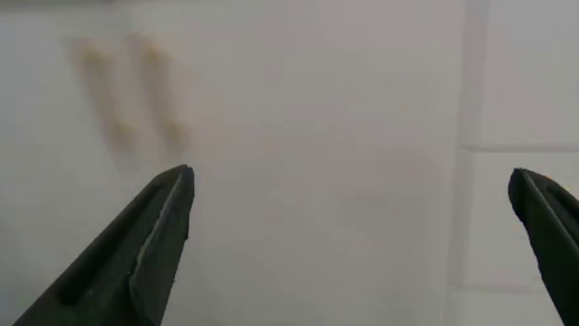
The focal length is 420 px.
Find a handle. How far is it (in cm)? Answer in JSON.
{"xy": [95, 59], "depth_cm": 48.0}
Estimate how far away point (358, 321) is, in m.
0.633
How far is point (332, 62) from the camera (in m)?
0.434
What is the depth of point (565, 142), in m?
0.436
